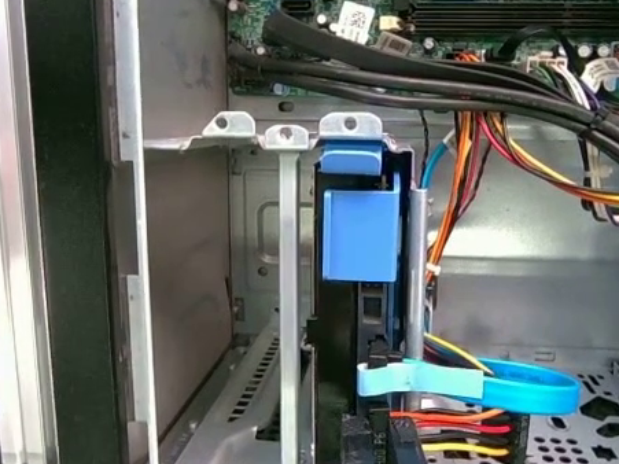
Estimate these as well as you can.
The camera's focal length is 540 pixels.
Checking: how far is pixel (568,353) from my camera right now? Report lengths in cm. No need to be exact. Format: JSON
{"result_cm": 31}
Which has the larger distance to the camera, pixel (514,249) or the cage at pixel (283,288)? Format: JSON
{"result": "pixel (514,249)"}
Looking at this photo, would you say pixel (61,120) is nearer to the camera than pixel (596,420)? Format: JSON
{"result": true}
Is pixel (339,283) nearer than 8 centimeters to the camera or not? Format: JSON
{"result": false}
